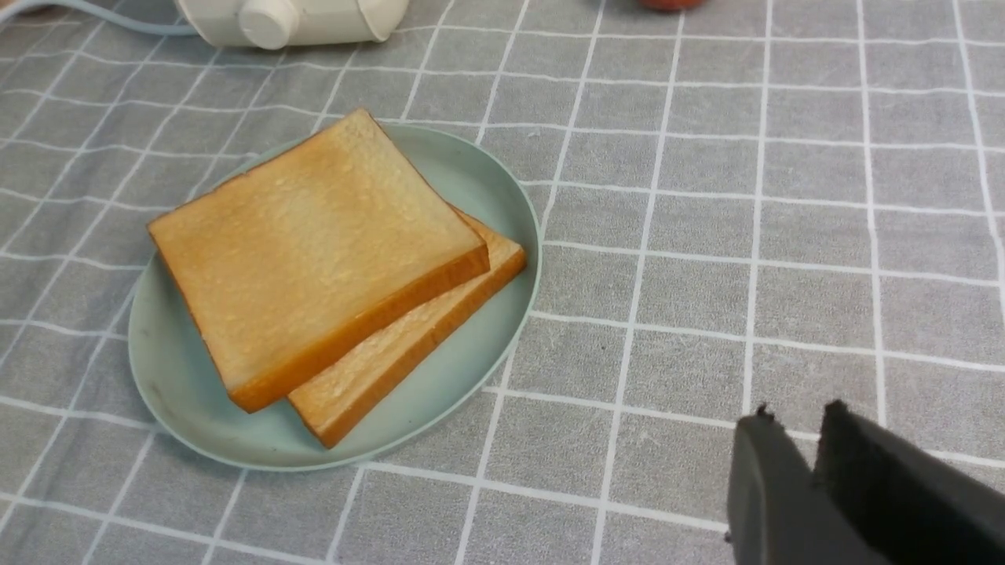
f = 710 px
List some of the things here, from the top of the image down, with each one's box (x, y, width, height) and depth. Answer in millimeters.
- toasted bread slice: [148, 110, 342, 303]; 291 mm
- light green plate: [128, 126, 413, 345]; 317 mm
- toasted bread slice: [288, 216, 238, 232]; 274 mm

